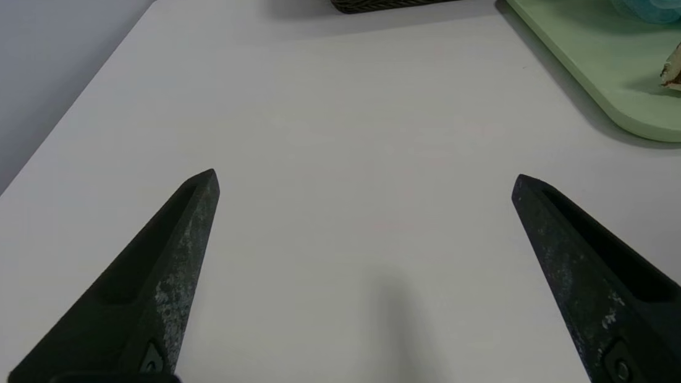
### Work out whether the spot at (604,294) or the spot at (300,367) is the more distant one.
the spot at (300,367)

### Is the spot at (535,120) or is the spot at (544,300) the farther one from the camera?
the spot at (535,120)

### Distance of the spot at (361,302) from the lens?
188 mm

